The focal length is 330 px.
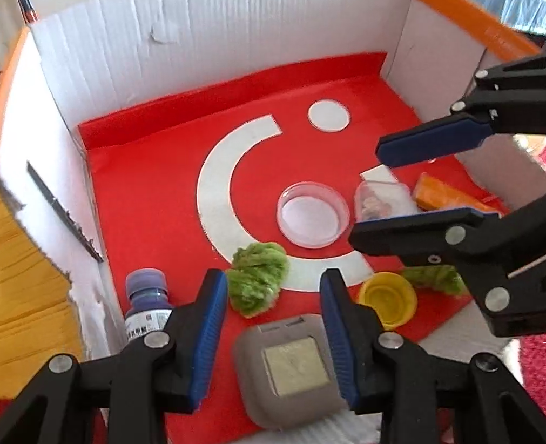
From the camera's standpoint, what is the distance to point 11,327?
0.151 meters

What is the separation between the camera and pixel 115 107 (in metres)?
0.192

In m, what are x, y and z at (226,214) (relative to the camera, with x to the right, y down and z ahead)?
(-0.028, -0.004, 0.197)

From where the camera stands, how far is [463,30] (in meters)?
0.183

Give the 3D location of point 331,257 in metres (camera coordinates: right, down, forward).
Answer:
(0.034, 0.020, 0.188)

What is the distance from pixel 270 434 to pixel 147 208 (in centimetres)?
14.5

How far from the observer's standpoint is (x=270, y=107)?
24.4 cm

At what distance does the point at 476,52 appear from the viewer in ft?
0.602

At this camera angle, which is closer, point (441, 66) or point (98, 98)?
point (98, 98)

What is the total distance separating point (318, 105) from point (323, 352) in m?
0.188

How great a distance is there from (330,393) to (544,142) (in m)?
0.363

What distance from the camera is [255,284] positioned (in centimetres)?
15.3

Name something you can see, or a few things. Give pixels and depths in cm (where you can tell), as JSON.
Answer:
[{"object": "white-walled cardboard box", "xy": [218, 24], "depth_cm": 18.1}, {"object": "orange packet", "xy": [447, 194], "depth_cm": 20.4}, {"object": "clear round dish", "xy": [312, 214]}, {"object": "green fuzzy ball", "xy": [257, 275], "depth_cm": 15.5}, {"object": "grey square case", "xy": [290, 366], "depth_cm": 13.3}, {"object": "blue-capped bottle", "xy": [147, 297], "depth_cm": 14.4}]

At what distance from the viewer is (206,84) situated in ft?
0.702

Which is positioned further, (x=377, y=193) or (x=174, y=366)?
(x=377, y=193)

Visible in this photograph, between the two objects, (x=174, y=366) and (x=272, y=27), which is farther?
(x=272, y=27)

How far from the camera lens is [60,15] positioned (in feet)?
0.405

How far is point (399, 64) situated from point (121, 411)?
309 mm
